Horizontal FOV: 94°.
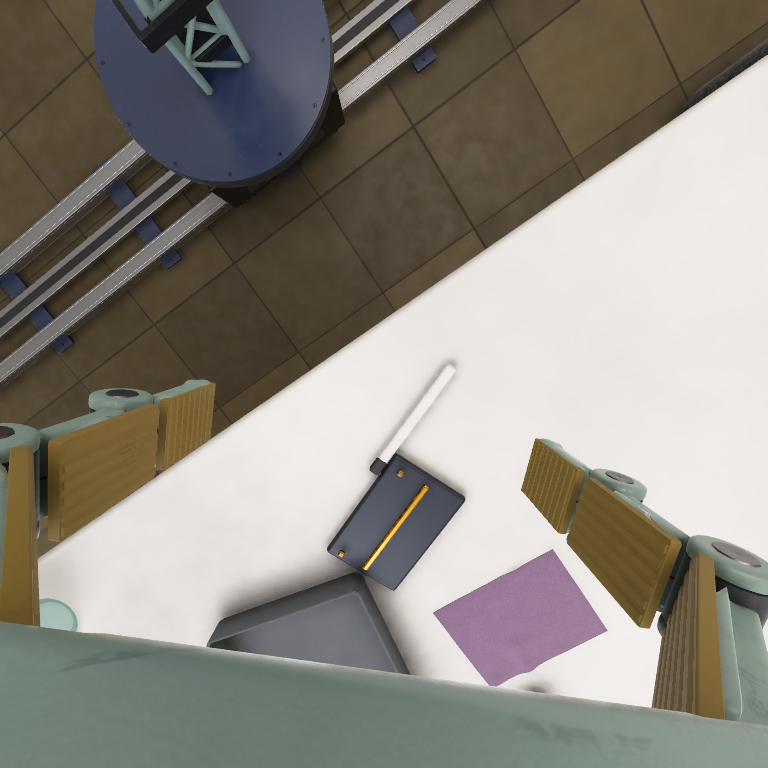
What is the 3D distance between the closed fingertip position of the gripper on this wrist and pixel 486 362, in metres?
0.23

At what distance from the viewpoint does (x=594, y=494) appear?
14.4 centimetres

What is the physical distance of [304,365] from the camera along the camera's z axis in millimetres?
1118

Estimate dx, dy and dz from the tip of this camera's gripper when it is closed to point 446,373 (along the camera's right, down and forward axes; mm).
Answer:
(72, -41, 180)

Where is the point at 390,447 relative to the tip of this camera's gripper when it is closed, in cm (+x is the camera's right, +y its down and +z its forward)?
(1.3, 4.1, 19.7)

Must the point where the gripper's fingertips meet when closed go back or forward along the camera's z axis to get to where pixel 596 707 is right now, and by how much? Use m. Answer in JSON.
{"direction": "back", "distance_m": 0.169}

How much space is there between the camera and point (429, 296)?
0.37m

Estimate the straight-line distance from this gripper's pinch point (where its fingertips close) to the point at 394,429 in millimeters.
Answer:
204

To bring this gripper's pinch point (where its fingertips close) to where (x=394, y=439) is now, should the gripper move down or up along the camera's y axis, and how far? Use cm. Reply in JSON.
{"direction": "down", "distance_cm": 3.1}

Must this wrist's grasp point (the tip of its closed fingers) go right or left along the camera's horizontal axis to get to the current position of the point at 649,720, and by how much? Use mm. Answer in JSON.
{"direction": "right", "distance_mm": 27}

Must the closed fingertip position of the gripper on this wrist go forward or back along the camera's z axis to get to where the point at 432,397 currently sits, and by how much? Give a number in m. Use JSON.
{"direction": "forward", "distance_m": 0.185}

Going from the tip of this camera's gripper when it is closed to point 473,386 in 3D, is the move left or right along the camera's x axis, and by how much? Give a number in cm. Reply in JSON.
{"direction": "right", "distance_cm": 10.3}

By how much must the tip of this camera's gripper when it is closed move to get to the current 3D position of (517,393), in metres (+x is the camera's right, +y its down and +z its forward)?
(0.152, -0.020, 0.192)

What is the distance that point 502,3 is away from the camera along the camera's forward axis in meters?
0.92

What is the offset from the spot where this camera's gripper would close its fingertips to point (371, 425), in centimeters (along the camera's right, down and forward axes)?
(-0.8, 1.7, 20.2)

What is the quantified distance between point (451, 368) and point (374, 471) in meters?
0.14

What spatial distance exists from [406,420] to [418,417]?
0.01 metres

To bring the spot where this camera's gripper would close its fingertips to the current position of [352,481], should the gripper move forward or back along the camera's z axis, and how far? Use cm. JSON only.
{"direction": "forward", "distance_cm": 21.6}

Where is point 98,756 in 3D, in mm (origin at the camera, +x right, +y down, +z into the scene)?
(-16, 21, 20)
